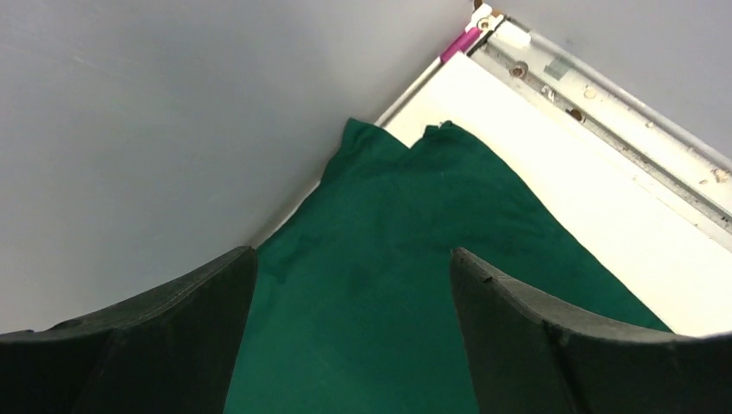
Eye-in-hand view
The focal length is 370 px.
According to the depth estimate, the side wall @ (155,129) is 16.5 cm from the camera.
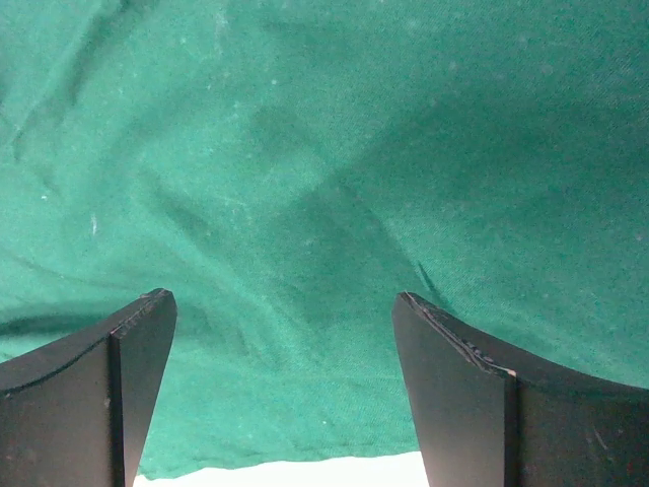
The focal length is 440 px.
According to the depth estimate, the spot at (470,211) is 17.5 cm from the camera.
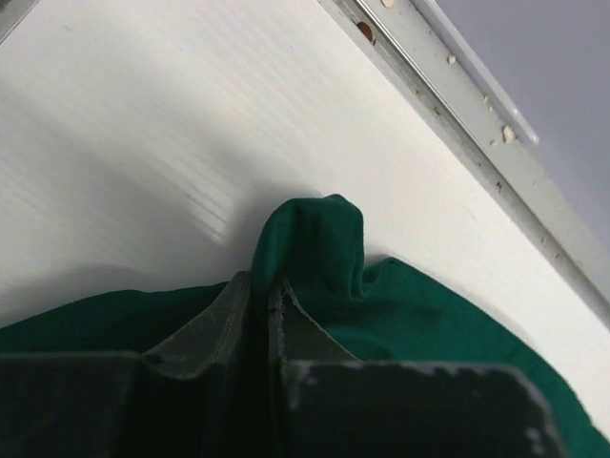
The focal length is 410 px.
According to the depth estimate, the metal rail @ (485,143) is 21.0 cm from the camera.
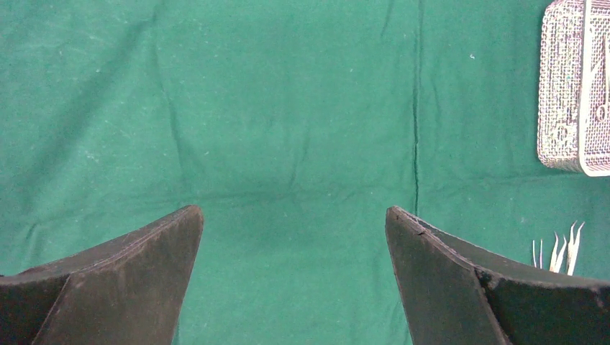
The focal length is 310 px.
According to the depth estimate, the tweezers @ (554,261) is 48.7 cm from the camera.
